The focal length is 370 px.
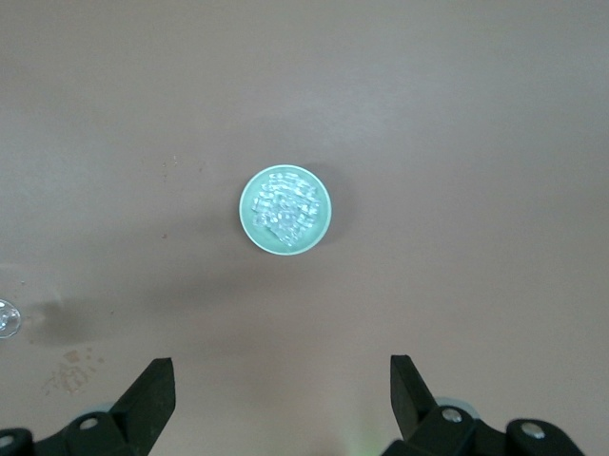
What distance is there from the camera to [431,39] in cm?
54.3

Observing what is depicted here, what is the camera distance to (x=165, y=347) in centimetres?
63.3

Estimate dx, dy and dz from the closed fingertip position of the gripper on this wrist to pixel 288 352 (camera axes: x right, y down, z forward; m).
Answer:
(-0.020, 0.154, 0.473)

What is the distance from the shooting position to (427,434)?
0.316 ft

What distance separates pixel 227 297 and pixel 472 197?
1.418ft

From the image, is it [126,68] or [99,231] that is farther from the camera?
[99,231]

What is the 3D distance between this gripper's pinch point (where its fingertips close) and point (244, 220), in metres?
0.400

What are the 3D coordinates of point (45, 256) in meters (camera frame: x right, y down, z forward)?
(-0.430, 0.044, 0.599)

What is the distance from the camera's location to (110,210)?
1.923 ft

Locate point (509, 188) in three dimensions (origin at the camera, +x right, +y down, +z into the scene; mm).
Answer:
(326, -66, 587)

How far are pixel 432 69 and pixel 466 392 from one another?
0.556 meters

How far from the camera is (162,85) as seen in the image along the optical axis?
0.550 meters

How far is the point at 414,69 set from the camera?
551 millimetres

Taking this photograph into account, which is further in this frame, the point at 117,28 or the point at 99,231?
the point at 99,231

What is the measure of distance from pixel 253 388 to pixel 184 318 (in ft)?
0.573

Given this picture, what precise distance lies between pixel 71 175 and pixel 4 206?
12.4 cm

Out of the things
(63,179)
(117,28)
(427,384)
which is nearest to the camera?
(117,28)

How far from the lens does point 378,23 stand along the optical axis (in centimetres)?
53.7

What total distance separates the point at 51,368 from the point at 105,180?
13.77 inches

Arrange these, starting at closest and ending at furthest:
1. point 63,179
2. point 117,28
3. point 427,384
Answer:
point 117,28, point 63,179, point 427,384

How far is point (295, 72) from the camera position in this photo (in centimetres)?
55.0

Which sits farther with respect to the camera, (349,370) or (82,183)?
(349,370)

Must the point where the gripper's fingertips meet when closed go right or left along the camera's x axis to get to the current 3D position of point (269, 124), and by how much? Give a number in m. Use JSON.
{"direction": "left", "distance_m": 0.046}

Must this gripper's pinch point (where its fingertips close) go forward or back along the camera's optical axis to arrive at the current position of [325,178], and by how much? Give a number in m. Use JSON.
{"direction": "forward", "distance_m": 0.417}

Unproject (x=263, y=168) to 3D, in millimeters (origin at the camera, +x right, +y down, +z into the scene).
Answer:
(-68, -96, 578)

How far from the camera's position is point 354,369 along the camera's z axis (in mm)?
644

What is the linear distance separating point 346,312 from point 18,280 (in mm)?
550
